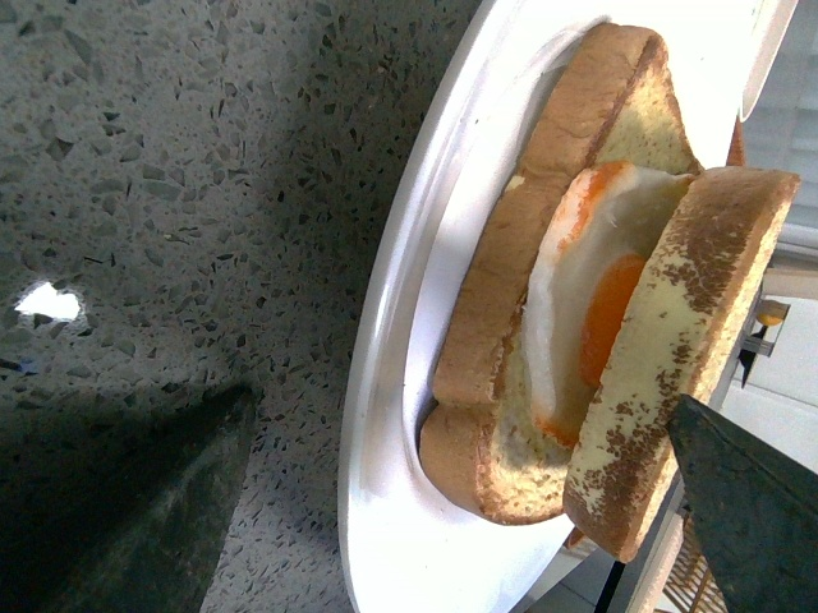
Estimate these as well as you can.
Query: Is the fried egg seen at (x=601, y=294) at a distance of less than 0.08 m from the tips of the gripper fingers? Write 1 for yes and 0 for no.
Result: 1
